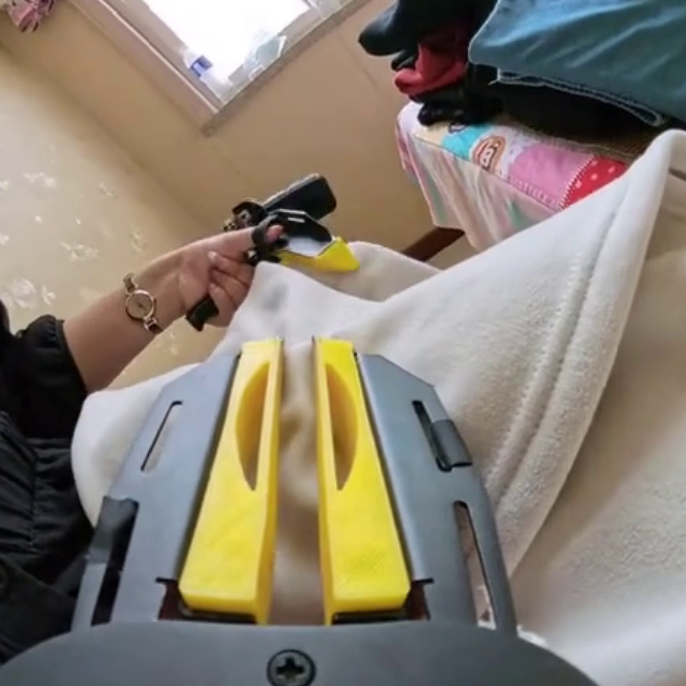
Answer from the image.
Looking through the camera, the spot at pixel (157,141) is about 1.46 metres away.
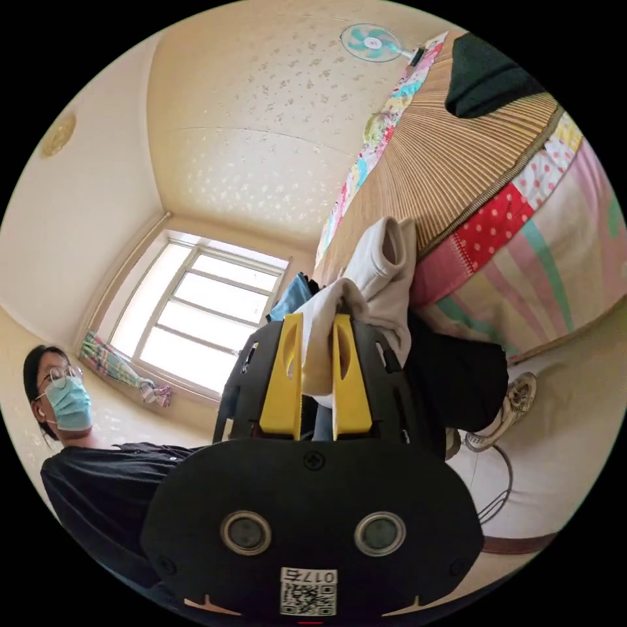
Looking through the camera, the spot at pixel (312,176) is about 1.81 metres away.
